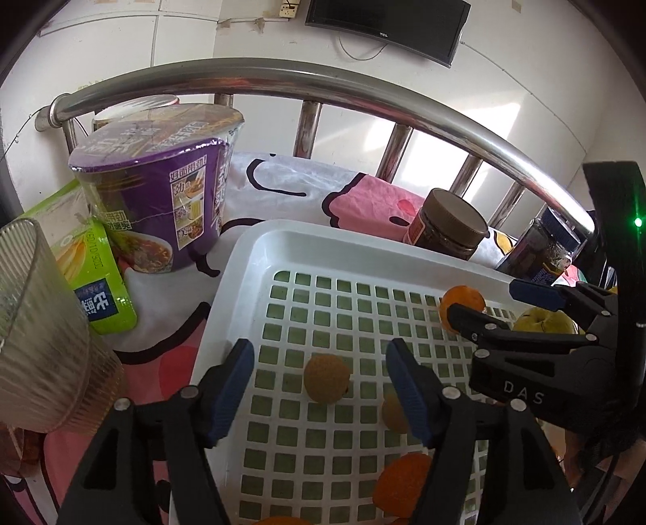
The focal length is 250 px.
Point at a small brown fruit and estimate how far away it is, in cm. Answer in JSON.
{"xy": [326, 378], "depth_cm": 12.5}
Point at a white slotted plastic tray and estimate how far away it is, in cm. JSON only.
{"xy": [301, 288], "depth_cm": 17.6}
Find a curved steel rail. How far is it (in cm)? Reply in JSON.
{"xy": [288, 79], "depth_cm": 25.4}
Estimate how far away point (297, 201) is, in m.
0.261
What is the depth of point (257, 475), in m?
0.094
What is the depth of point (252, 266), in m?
0.156
